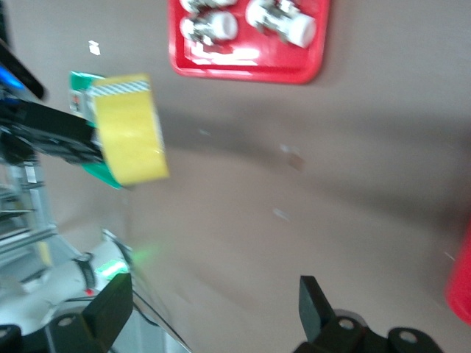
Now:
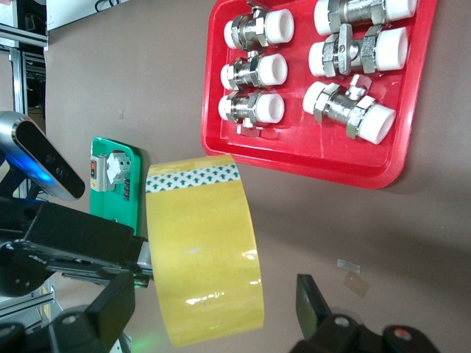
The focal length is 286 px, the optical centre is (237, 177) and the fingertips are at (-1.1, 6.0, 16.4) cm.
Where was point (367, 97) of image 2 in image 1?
[293, 8]
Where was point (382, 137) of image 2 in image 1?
[306, 40]
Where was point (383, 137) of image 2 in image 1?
[307, 41]
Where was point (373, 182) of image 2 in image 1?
[301, 77]
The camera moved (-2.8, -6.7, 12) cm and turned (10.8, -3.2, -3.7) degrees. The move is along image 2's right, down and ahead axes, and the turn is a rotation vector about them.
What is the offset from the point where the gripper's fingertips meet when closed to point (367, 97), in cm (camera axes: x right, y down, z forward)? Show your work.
Match in image 1: (293, 8)
Lens distortion: small
With the camera's turn undone = (293, 8) rotated by (-10.8, 3.2, 3.7) degrees = (313, 77)
Shift in x = 313 − 367 = -54 px
Pixels from centre = 313 − 237 = 76 px
Depth = (focal length × move right − pixels from centre × move ahead) ÷ shift = (286 × (-2.8) − 76 × 12) ÷ (-54) = (-800.8 − 912) ÷ (-54) = -1712.8 ÷ (-54) = 31.7 cm
Right of the camera ≈ 14.6 cm
Down from the camera ≈ -9.0 cm
From the fingertips = (right, down, depth) − fingertips = (14.6, -9.0, 31.7) − (-1.1, 6.0, 16.4) = (15.7, -15.0, 15.3) cm
If I closed now, would that point be between the fingertips? no
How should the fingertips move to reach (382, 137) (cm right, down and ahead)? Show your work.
Match in image 1: (306, 40)
Lens distortion: small
With the camera's turn undone = (306, 40) rotated by (-10.8, 3.2, 3.7) degrees = (325, 105)
Shift in x = 325 − 382 = -57 px
Pixels from centre = 325 − 237 = 88 px
Depth = (focal length × move right − pixels from centre × move ahead) ÷ shift = (286 × (-2.8) − 88 × 12) ÷ (-57) = (-800.8 − 1056) ÷ (-57) = -1856.8 ÷ (-57) = 32.6 cm
Right of the camera ≈ 16.7 cm
Down from the camera ≈ -4.7 cm
From the fingertips = (right, down, depth) − fingertips = (16.7, -4.7, 32.6) − (-1.1, 6.0, 16.4) = (17.8, -10.7, 16.2) cm
If I closed now, would that point be between the fingertips? no
